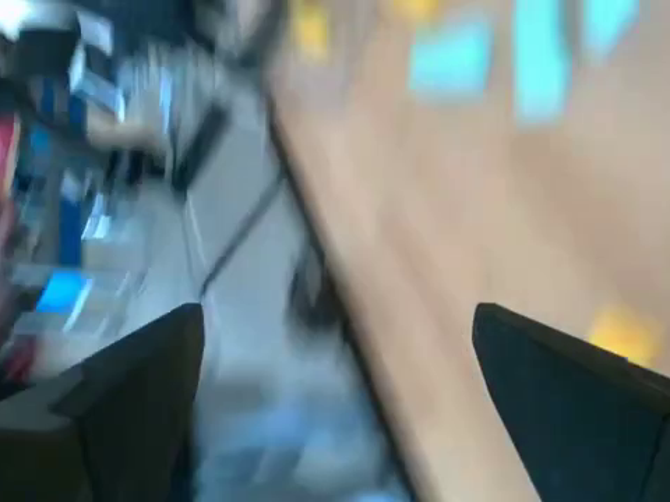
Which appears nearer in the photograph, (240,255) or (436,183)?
(436,183)

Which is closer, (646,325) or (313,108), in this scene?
(646,325)

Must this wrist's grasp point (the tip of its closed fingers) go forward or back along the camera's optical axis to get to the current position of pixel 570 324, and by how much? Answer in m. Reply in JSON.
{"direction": "forward", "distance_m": 0.188}

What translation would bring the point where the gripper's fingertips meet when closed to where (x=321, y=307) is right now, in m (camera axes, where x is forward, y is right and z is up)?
(0.384, -0.018, -0.043)

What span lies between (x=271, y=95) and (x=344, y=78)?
0.18 meters

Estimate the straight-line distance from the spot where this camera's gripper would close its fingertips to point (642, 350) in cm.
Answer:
23.4

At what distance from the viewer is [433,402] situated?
36.2 centimetres

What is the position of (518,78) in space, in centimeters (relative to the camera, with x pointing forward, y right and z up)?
(36.8, 14.5, 13.7)

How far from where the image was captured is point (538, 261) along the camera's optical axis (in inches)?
12.77

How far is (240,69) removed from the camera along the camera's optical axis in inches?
25.98

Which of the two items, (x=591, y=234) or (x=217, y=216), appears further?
(x=217, y=216)

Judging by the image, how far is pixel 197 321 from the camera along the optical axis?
9.6 cm

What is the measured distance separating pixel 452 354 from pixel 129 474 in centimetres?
31.8

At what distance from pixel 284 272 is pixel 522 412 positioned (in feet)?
1.59

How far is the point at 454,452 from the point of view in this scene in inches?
13.33

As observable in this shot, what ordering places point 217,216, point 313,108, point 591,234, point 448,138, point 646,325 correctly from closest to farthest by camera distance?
1. point 646,325
2. point 591,234
3. point 448,138
4. point 313,108
5. point 217,216

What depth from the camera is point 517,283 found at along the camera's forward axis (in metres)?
0.33

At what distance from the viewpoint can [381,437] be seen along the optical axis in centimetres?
39.1

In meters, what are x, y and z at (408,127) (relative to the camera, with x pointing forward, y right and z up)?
(0.454, 0.072, 0.122)

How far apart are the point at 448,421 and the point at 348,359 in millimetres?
124

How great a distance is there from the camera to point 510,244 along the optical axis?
343 mm

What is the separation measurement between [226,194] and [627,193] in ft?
1.89

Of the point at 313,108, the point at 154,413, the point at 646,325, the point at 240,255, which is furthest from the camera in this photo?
the point at 240,255

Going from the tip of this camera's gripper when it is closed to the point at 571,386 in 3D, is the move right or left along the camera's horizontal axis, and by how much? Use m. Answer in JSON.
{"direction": "right", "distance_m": 0.036}

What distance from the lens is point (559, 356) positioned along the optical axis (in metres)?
0.08

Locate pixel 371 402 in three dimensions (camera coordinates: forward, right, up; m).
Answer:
(0.409, 0.032, -0.135)

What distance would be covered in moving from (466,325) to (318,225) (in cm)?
23.0
